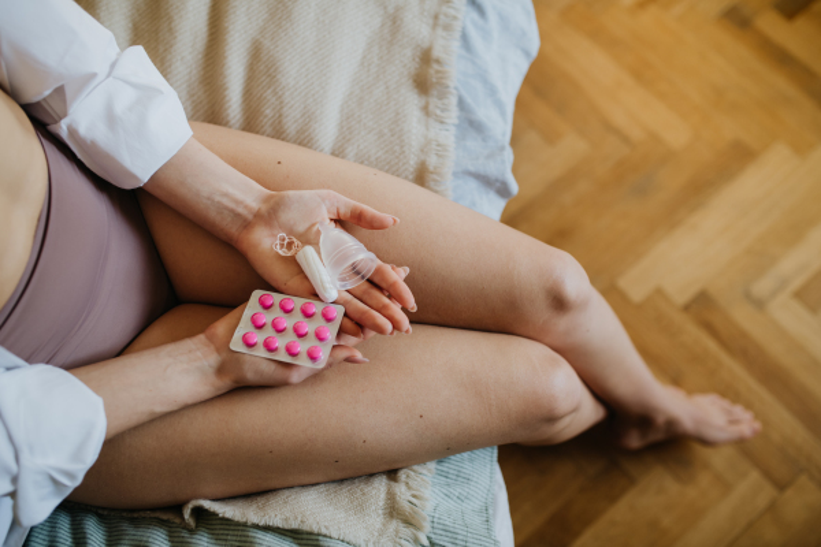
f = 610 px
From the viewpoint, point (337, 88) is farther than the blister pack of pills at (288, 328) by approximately 5.3 inches.
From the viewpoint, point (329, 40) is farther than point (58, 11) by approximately 7.9 inches.
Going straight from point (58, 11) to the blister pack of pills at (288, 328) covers 13.7 inches.
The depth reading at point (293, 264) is 24.4 inches.
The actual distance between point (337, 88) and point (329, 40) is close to 2.4 inches.
